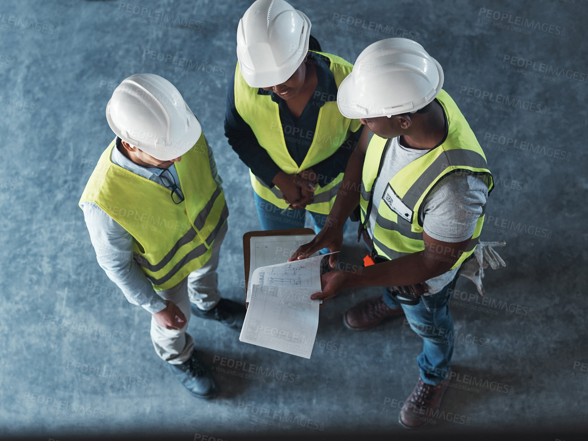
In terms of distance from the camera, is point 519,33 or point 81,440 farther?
point 519,33

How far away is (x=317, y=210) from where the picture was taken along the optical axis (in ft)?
8.87

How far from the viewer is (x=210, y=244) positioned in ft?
8.03

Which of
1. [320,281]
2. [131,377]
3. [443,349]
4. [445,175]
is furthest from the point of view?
[131,377]

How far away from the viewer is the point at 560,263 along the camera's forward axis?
3236 millimetres

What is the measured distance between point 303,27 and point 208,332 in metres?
2.19

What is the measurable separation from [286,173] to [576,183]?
2.52 m

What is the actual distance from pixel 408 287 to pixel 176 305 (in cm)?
126

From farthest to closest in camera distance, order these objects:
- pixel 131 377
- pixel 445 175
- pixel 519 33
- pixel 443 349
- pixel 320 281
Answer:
pixel 519 33
pixel 131 377
pixel 443 349
pixel 320 281
pixel 445 175

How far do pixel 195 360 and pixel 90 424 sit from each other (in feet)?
2.70

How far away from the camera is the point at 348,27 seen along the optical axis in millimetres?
4163

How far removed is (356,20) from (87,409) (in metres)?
3.93

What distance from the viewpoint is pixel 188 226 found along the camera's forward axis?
7.14 ft

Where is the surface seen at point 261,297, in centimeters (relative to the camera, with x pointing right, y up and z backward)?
(-14, -32, -184)

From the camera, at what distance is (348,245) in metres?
3.42

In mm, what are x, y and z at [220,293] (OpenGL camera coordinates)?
(-542, -538, -3250)

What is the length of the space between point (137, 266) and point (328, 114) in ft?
3.82

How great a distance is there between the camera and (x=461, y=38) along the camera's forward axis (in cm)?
403

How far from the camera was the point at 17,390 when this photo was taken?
307 centimetres

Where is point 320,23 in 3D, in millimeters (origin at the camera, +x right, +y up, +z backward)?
(248, 1873, -4179)

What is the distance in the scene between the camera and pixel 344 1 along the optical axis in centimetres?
425

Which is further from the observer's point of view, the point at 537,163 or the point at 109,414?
the point at 537,163
